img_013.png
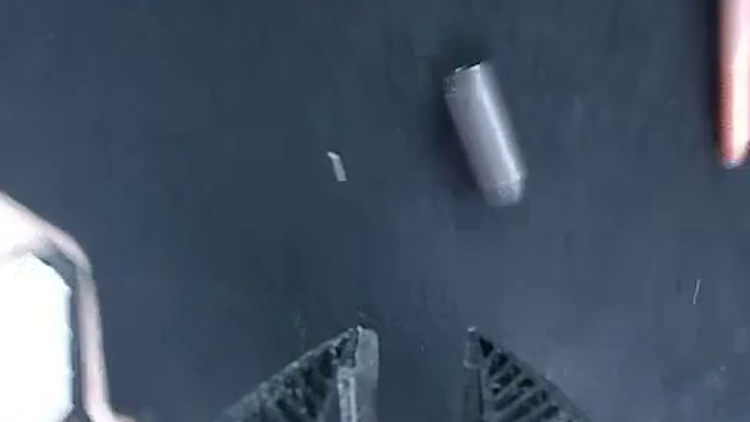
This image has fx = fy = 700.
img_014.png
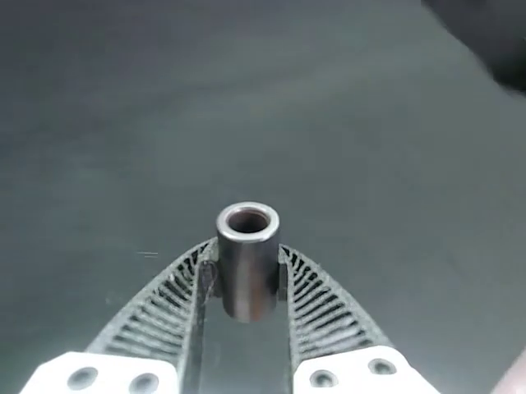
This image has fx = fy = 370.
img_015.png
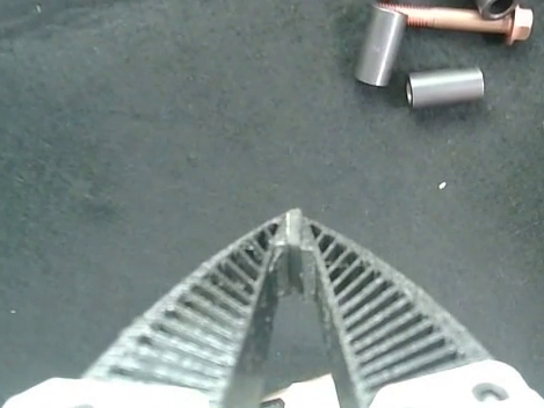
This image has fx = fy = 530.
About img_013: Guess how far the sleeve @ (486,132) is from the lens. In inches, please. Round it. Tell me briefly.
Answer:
The camera is separated from the sleeve @ (486,132) by 9 inches.
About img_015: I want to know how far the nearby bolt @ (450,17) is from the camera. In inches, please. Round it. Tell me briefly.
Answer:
The depth of the nearby bolt @ (450,17) is 10 inches.
